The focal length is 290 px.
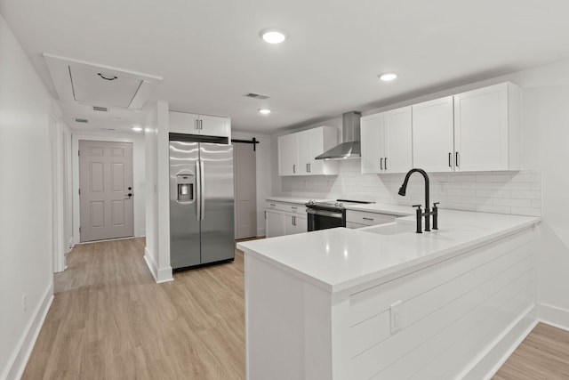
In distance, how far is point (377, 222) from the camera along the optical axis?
3461 millimetres

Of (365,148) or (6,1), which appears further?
(365,148)

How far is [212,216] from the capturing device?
14.5 feet

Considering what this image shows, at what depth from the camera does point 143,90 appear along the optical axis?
312 centimetres

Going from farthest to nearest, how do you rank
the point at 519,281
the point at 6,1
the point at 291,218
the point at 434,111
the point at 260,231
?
the point at 260,231 → the point at 291,218 → the point at 434,111 → the point at 519,281 → the point at 6,1

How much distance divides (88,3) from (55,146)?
3106 mm

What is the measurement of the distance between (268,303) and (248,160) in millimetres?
5011

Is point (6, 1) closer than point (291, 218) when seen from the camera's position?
Yes

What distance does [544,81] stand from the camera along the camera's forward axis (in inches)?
104

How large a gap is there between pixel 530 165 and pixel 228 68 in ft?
9.64

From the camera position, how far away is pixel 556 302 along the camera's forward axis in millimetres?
2639

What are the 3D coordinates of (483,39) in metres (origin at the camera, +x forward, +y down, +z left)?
(2.15, -1.10, -1.45)

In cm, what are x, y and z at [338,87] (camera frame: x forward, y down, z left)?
(326, -114, -60)

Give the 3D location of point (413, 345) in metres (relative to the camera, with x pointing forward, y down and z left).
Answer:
(1.42, 0.76, -0.63)

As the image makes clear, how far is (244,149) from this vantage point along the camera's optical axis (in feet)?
20.5

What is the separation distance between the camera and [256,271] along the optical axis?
1.58 m

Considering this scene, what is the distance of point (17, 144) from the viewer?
2098 mm

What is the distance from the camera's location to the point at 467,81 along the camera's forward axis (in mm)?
3031

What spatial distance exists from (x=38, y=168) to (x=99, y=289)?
5.35ft

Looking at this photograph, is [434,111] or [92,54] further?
[434,111]

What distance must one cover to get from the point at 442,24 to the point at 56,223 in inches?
189

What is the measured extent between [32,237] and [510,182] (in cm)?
442

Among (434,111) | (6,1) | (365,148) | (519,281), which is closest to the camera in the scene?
(6,1)
